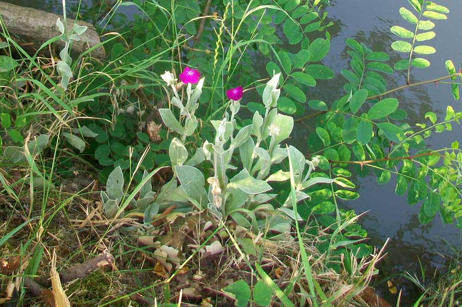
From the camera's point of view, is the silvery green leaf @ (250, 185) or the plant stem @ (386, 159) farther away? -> plant stem
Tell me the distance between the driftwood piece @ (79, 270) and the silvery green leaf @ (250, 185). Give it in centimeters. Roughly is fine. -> 23
